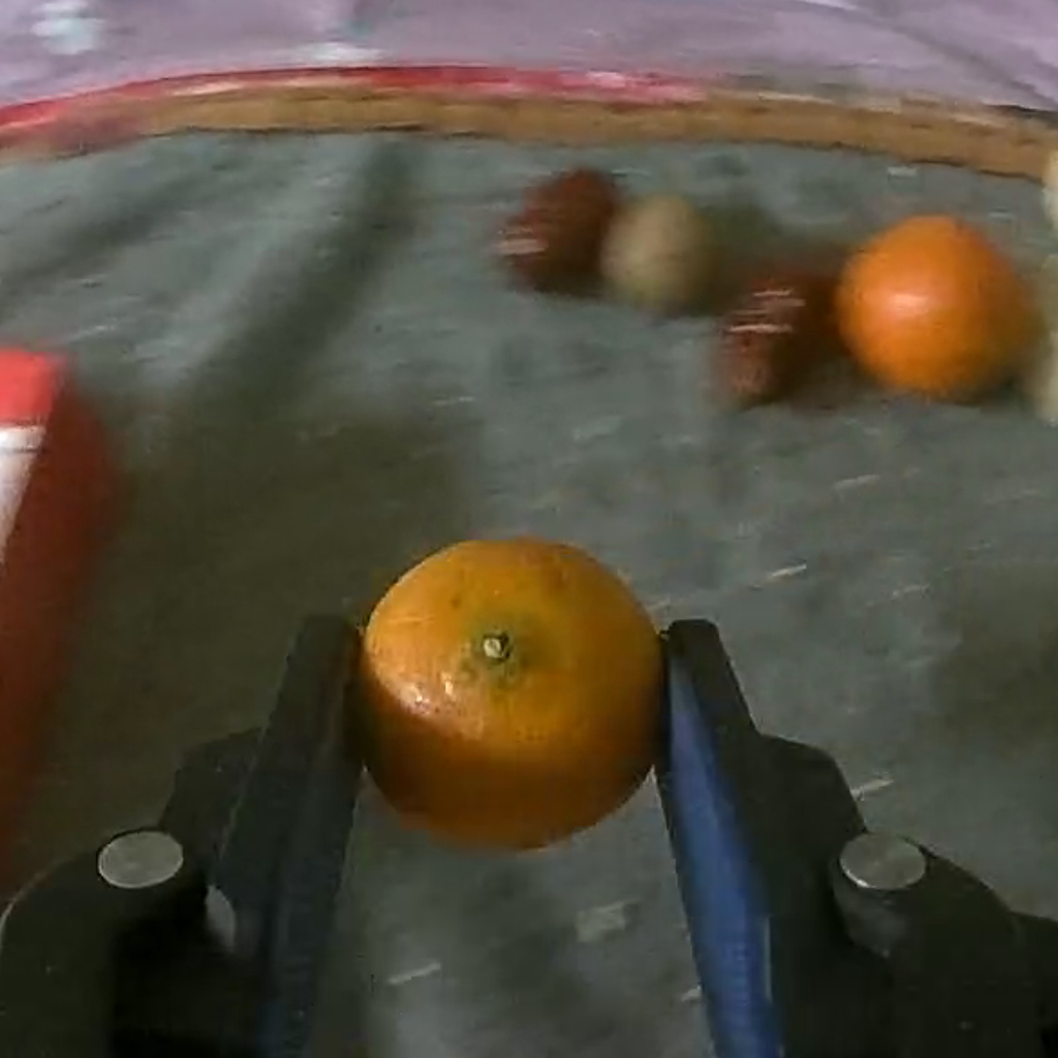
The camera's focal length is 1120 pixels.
| distance between the red tray located at 80,477 and the orange located at 508,721 | 4.1 inches. |
| distance from camera to the red tray located at 80,477 | 7.0 inches. |
| the orange located at 508,721 width, estimated | 1.2 inches. |
| camera range to the orange located at 508,721 | 4.0 inches. |
